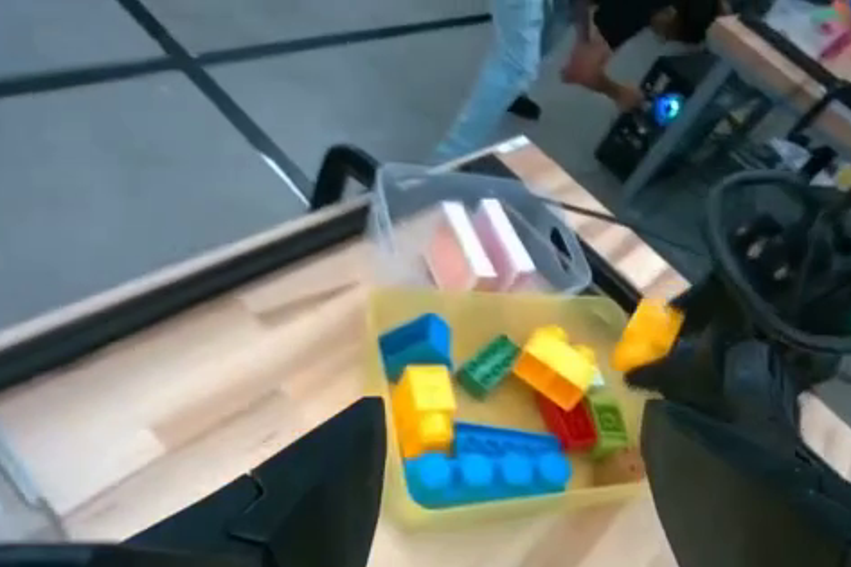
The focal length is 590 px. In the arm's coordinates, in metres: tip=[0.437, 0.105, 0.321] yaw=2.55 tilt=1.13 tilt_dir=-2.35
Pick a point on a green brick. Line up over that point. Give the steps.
Green brick: pixel (483, 373)
Spot straight below the gripper: below the image
Gap right in the image ≈ 0.118 m
Gap up in the image ≈ 0.256 m
Image right, in the arm's axes = (cos(yaw), sin(yaw)) = (cos(2.55), sin(2.55)) = (-0.830, 0.558)
Image up, in the arm's axes = (-sin(yaw), cos(yaw)) = (-0.558, -0.830)
Move = gap right * image right + gap up * image up = 0.118 * (-0.830, 0.558) + 0.256 * (-0.558, -0.830) = (-0.241, -0.147) m
Goal = tip + move = (0.437, 0.105) + (-0.241, -0.147) = (0.196, -0.042) m
Length of the move = sqrt((-0.241)^2 + (-0.147)^2) = 0.282 m
Lined up already (within 0.02 m)? 0.282 >= 0.02, so no
